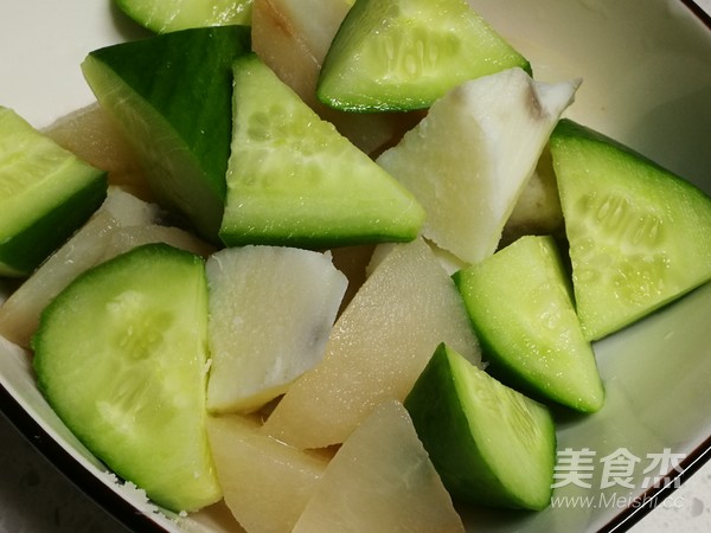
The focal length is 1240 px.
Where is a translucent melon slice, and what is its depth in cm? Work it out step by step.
Location: (476, 156)
Edge pixels: (424, 235), (529, 76)
Span in the image = √((529 − 424)² + (235 − 76)²) = 191 px
Physical span ≈ 3.4 cm
Distance = focal length × physical span / span in the image = 1240 × 3.4 / 191 = 22.1 cm
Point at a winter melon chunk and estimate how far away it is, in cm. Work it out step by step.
Location: (376, 348)
Edge pixels: (290, 443), (444, 270)
Span in the image = √((444 − 290)² + (443 − 270)²) = 232 px
Physical span ≈ 3.9 cm
Distance = focal length × physical span / span in the image = 1240 × 3.9 / 232 = 20.8 cm
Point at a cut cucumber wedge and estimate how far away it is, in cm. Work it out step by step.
Location: (135, 370)
Edge pixels: (111, 261), (166, 507)
Span in the image = √((166 − 111)² + (507 − 261)²) = 252 px
Physical span ≈ 4.0 cm
Distance = focal length × physical span / span in the image = 1240 × 4.0 / 252 = 19.7 cm
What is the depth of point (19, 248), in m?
0.208
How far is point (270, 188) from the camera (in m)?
0.212
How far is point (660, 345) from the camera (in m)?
0.227
